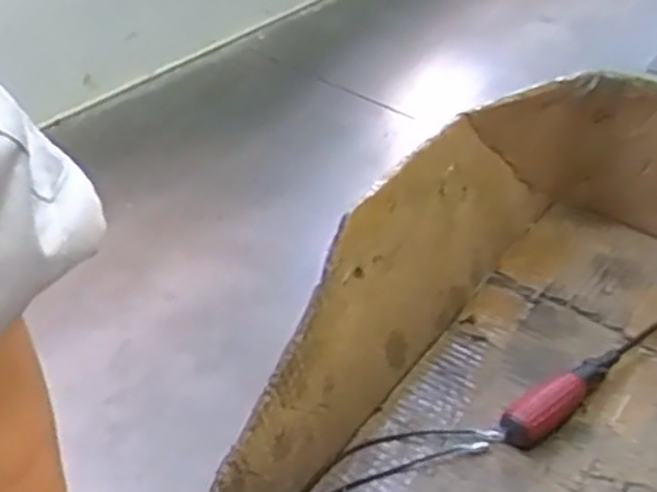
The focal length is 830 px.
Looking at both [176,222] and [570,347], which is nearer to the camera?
[570,347]

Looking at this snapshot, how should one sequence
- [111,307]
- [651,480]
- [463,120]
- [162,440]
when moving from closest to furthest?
[651,480] → [463,120] → [162,440] → [111,307]

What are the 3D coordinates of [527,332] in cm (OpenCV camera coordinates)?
(17.0, 7.4, 72.0)

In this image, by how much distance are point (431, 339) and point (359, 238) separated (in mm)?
138

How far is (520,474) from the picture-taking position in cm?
60.5

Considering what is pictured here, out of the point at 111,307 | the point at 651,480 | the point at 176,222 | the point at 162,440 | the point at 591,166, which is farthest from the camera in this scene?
the point at 176,222

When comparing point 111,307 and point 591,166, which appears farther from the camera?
point 111,307

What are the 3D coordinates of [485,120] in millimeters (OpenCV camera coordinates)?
(145, -116, 775)

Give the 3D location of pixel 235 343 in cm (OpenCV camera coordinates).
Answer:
(-19.1, 20.1, 171.0)

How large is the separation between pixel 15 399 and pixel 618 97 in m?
0.60

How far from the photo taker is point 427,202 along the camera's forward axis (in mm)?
681

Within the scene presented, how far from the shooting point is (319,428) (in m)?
0.59

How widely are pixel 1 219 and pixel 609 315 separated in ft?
1.94

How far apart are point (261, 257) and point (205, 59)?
2.950 ft

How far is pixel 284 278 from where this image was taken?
6.103 ft

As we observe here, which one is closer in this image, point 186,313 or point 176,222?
point 186,313

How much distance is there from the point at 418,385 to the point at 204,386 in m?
1.05

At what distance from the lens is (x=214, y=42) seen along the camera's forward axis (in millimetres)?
2650

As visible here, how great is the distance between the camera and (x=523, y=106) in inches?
30.14

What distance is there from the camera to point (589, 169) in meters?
0.81

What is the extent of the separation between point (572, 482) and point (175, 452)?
1085 millimetres

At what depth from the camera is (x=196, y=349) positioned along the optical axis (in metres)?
1.70

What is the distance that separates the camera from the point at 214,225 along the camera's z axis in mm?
2012
